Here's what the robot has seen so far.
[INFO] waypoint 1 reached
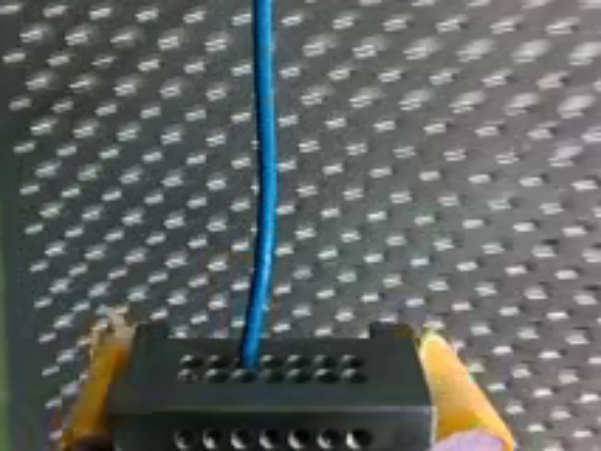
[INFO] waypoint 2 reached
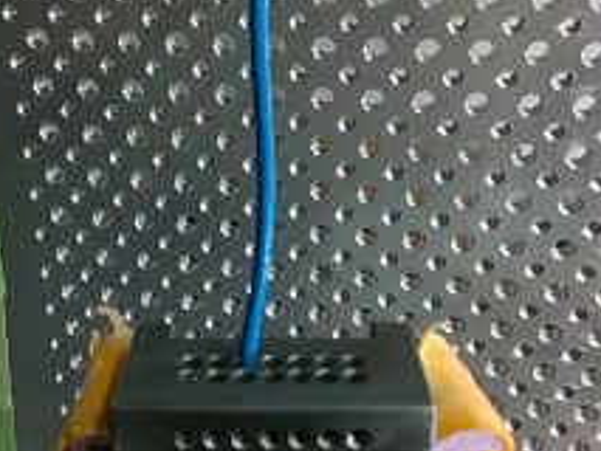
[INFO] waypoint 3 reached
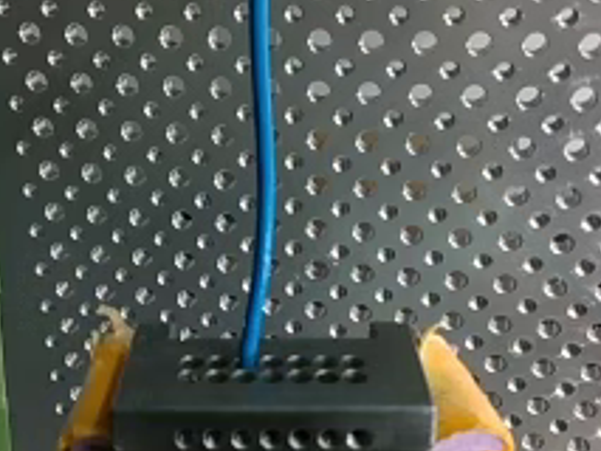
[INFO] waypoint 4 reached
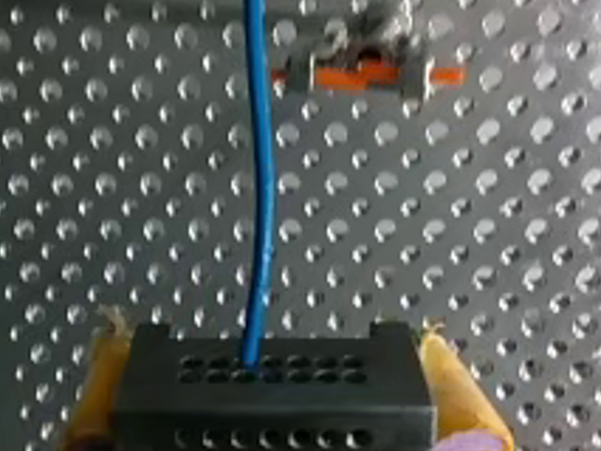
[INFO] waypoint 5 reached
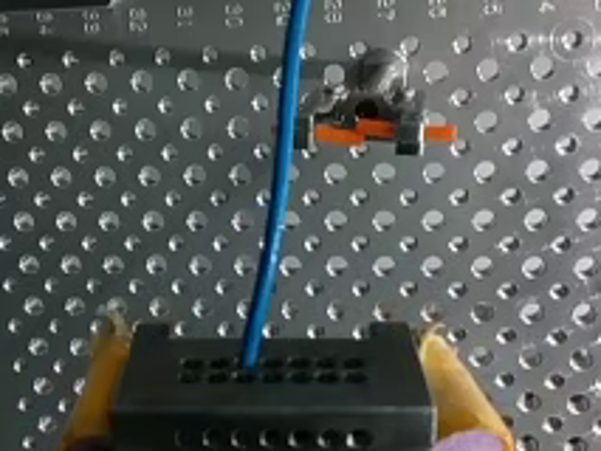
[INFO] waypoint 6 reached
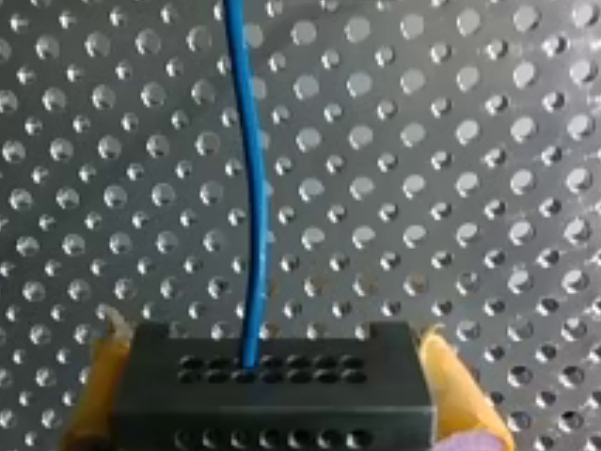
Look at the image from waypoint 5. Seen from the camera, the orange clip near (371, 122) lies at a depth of 187 millimetres.
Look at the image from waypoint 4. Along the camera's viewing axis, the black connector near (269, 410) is 104 millimetres out.
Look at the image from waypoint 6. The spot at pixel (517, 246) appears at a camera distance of 333 millimetres.
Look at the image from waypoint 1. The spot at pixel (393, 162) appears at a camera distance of 354 millimetres.
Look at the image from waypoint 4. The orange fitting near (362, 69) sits 181 millimetres from the camera.
